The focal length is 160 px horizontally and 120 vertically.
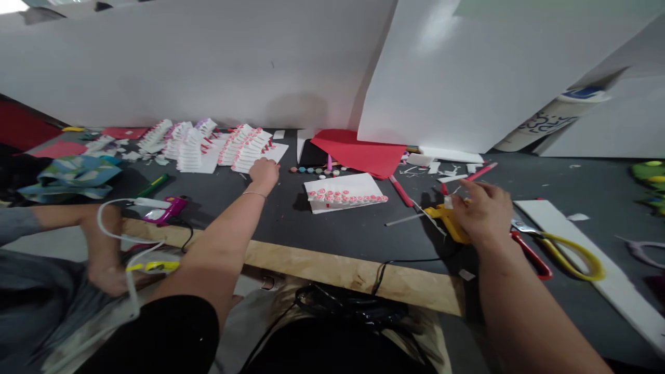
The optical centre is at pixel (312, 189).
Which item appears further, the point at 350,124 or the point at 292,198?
the point at 350,124

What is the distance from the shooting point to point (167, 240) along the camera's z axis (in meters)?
0.424

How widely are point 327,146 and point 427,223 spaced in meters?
0.393

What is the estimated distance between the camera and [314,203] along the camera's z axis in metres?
0.412

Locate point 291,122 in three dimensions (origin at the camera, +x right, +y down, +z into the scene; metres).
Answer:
(-0.078, -0.336, 0.617)

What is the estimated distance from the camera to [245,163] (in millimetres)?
521

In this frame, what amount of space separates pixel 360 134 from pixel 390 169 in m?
0.165

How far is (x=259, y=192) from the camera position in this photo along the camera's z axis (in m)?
0.390

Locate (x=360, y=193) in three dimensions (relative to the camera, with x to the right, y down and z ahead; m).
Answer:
(0.115, 0.011, 0.387)

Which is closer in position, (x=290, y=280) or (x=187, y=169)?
(x=290, y=280)

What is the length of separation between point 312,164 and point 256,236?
0.307 m

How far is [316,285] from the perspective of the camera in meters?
0.388

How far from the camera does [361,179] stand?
17.12 inches

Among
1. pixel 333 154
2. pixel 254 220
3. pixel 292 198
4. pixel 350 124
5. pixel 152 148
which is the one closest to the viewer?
pixel 254 220

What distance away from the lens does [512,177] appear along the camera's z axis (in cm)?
41.8

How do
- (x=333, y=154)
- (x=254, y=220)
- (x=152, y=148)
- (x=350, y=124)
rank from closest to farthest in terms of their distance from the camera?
(x=254, y=220) < (x=333, y=154) < (x=350, y=124) < (x=152, y=148)

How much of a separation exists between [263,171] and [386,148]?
15.00 inches

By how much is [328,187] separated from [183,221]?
390 mm

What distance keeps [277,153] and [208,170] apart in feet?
0.815

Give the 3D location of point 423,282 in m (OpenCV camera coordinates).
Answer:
(0.205, 0.225, 0.300)

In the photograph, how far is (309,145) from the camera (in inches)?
21.93

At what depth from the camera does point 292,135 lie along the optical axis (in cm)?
62.4
